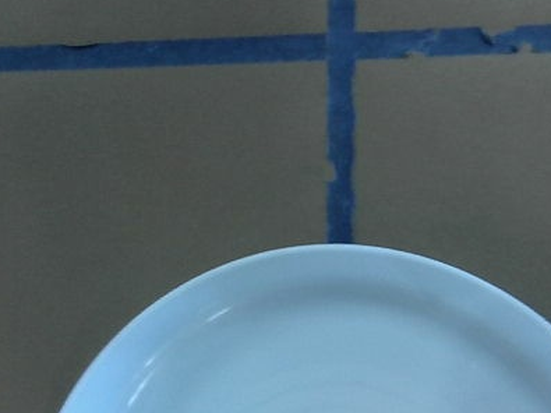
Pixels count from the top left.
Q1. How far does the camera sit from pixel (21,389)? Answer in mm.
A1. Pixel (21,389) sits about 228 mm away.

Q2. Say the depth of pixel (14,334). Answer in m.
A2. Roughly 0.232 m.

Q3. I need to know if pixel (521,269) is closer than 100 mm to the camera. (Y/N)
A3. N

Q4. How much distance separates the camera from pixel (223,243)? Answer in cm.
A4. 22.3 cm, roughly.

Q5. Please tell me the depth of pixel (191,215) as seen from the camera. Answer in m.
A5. I'd say 0.227 m.

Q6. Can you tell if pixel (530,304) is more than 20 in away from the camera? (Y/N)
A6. N

